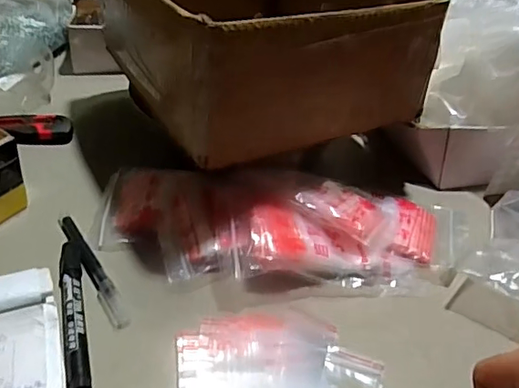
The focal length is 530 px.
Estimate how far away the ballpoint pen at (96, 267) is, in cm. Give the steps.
Opposite edges: (66, 215), (124, 327)
Actual size across the line of sight: about 10.3 cm
Size in the image = sqrt((124 - 66)^2 + (327 - 215)^2) = 126 px
Depth = focal length * actual size / size in the image = 530 * 10.3 / 126 = 43.3 cm
